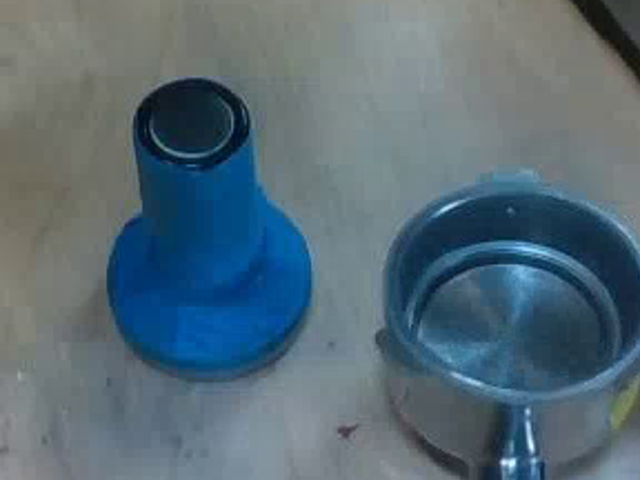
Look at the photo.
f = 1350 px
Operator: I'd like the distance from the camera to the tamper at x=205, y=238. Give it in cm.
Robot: 29.7 cm.
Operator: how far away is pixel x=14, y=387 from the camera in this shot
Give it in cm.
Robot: It's about 32.6 cm away.
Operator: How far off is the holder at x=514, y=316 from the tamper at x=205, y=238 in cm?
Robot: roughly 7.4 cm
